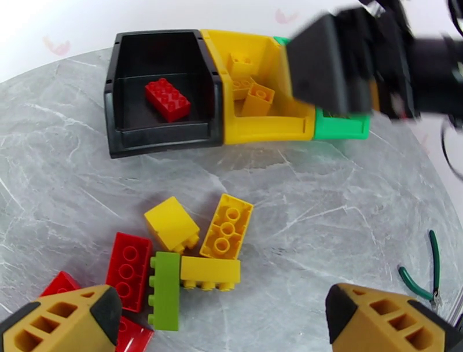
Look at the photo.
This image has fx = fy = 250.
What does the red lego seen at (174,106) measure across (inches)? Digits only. 1.4
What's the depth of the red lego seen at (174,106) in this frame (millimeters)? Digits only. 280
